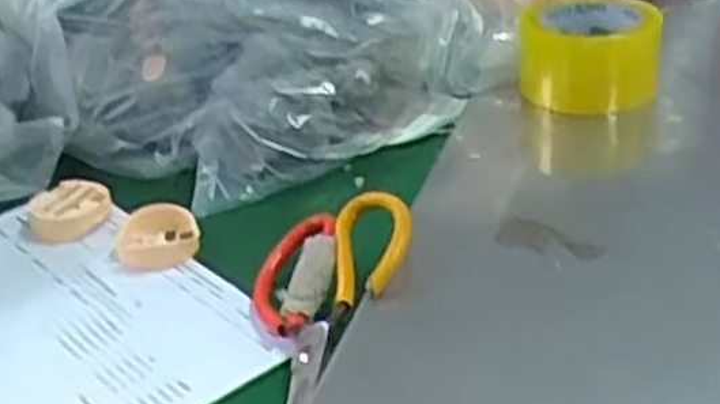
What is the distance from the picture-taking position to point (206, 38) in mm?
748

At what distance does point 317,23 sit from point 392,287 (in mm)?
263

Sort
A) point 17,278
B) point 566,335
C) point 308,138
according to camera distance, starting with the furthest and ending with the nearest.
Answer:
point 308,138, point 17,278, point 566,335

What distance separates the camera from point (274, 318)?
1.923ft

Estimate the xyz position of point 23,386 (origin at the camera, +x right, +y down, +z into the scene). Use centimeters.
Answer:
(-18.7, 10.3, 56.1)

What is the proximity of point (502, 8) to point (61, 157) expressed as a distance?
1.209 feet

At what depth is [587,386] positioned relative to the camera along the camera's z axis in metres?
0.489

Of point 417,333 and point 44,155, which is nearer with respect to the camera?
point 417,333

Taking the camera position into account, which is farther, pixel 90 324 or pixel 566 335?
pixel 90 324

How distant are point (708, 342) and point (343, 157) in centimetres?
32.8

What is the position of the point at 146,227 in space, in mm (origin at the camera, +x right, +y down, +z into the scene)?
(-149, 18, 698)

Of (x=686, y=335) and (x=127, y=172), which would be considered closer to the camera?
(x=686, y=335)

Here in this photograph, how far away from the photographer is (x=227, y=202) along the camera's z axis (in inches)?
28.59

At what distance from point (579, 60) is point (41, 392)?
1.526 feet

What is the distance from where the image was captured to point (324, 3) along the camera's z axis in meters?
0.766

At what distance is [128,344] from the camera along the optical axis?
591 mm

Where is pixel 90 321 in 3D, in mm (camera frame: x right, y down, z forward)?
(-165, 73, 615)

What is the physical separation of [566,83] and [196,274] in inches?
13.70

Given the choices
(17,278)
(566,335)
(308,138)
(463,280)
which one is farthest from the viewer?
(308,138)

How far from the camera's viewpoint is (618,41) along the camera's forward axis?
0.755 metres

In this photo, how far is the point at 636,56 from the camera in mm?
776

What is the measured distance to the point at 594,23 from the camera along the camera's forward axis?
0.774 metres

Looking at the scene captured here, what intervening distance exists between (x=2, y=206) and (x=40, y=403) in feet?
0.751
